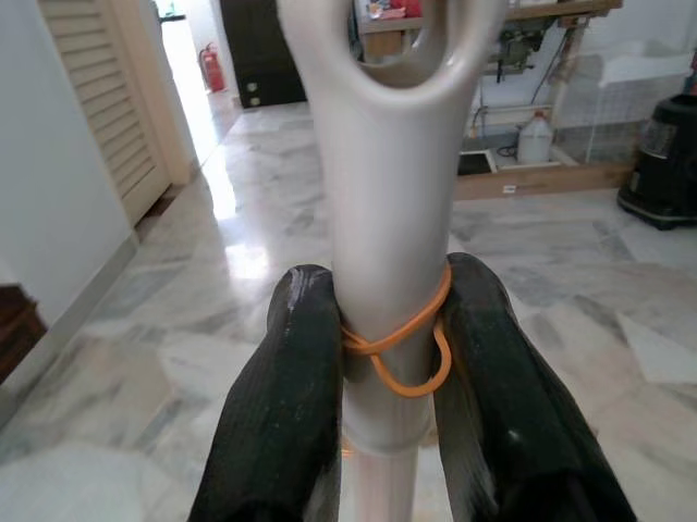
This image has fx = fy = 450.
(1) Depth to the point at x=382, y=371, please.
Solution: 7.7 cm
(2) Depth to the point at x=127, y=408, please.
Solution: 104.2 cm
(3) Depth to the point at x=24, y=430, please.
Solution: 101.3 cm
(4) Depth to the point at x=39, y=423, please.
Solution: 102.5 cm
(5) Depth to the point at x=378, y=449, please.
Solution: 10.3 cm
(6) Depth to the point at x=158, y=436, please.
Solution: 97.1 cm
